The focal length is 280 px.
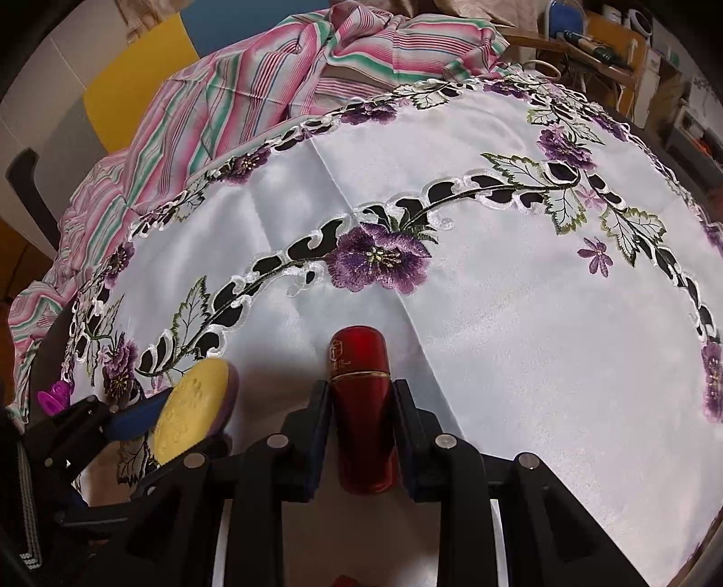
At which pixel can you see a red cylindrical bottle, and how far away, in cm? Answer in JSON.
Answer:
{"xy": [362, 398], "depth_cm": 10.6}

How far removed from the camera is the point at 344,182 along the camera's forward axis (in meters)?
0.192

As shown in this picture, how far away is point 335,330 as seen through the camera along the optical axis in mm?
145

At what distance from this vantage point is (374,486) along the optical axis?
0.311ft

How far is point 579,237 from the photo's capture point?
13.3cm

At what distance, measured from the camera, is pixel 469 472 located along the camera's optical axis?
0.063 m

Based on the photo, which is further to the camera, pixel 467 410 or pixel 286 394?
pixel 286 394

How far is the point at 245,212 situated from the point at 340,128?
12.6 cm

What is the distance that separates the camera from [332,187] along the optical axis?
0.630 feet

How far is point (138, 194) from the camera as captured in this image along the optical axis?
38.3 cm

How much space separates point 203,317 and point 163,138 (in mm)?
484

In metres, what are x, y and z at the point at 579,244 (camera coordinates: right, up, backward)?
(0.140, 0.045, -0.131)

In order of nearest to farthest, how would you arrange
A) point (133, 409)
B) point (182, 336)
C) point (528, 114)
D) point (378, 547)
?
point (378, 547)
point (133, 409)
point (182, 336)
point (528, 114)

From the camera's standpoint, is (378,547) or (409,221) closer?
(378,547)

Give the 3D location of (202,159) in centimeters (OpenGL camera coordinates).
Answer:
(-27.3, 27.3, -37.1)

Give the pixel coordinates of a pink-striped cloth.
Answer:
[271, 77]

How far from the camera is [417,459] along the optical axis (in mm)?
72

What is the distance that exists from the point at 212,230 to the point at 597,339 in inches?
11.21
